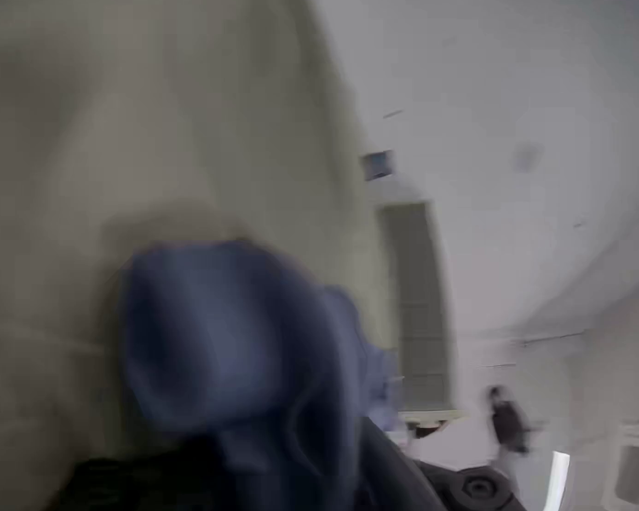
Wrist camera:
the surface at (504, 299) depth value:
280 cm
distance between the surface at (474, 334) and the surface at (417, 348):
359 cm
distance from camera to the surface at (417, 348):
108 cm
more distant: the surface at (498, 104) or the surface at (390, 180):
the surface at (390, 180)
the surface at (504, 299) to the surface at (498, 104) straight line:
271 cm
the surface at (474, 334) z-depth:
379 cm
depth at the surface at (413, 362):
105 cm
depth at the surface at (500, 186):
137 cm
